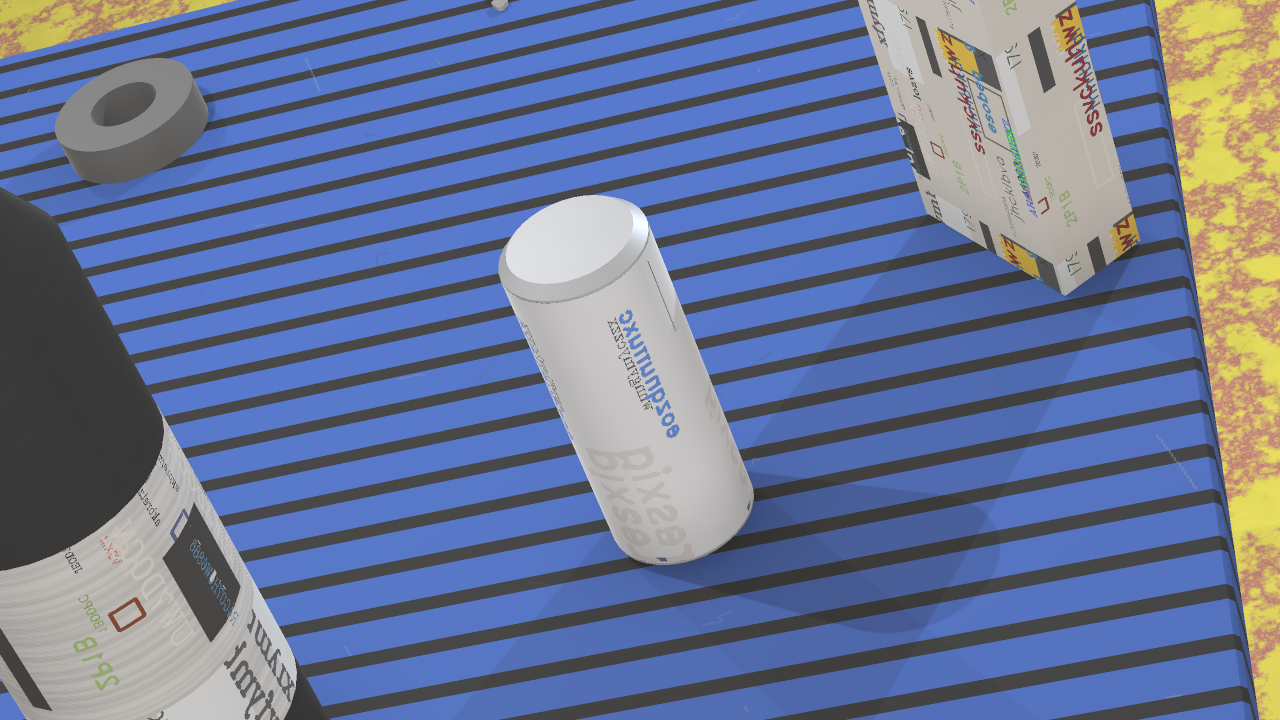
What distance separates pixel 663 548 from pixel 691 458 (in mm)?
40

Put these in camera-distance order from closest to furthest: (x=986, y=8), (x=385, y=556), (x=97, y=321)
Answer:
(x=97, y=321), (x=986, y=8), (x=385, y=556)

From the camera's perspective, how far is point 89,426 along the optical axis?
0.965 meters

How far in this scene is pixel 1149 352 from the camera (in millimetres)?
1126

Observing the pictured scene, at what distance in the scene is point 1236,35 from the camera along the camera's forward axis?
8.136ft

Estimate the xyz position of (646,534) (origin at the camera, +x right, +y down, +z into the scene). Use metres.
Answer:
(0.002, 0.061, 1.106)

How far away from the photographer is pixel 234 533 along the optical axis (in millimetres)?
1209

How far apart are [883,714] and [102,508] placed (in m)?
0.262

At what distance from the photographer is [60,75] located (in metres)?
1.508

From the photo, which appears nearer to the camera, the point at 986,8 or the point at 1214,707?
the point at 1214,707

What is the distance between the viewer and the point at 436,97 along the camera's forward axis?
4.570 ft

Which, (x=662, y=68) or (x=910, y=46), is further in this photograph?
(x=662, y=68)

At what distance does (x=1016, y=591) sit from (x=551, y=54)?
0.428 metres

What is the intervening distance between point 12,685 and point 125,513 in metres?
0.084

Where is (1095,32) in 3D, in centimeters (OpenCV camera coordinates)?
(18.5, -13.3, 127.9)

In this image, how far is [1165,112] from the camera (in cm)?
123.0

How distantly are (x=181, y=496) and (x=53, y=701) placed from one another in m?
0.080

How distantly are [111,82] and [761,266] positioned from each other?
0.375 m

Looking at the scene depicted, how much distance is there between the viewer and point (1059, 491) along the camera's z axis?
1.087 meters

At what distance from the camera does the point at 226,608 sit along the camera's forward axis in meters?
1.031

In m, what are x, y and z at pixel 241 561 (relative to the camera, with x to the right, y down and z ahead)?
(-0.133, 0.067, 1.053)

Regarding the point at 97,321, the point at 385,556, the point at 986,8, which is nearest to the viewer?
the point at 97,321
